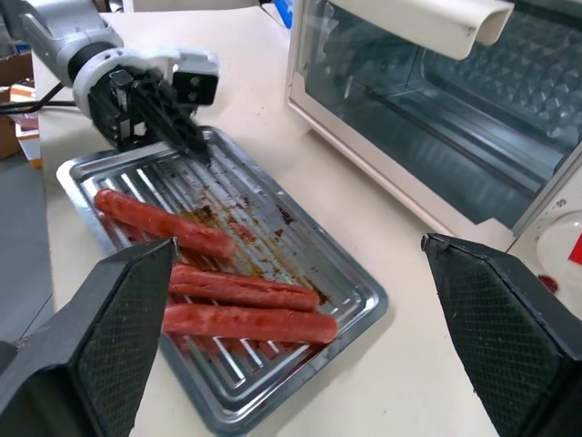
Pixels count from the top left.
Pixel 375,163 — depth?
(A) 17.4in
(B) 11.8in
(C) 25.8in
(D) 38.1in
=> (B)
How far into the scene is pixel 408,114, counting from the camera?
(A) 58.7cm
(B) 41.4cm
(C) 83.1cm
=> (B)
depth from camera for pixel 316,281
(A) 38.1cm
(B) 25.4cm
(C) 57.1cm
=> (B)
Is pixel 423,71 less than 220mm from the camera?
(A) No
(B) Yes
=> (A)
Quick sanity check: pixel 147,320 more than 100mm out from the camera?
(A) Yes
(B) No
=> (B)
